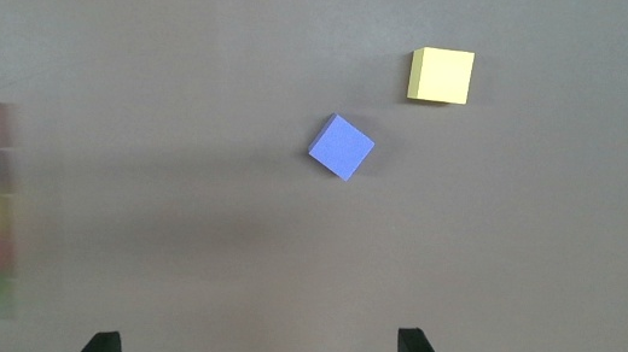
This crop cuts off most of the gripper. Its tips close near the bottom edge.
[INFO] gripper tip distance to the purple block near (x=341, y=147): 0.432 metres
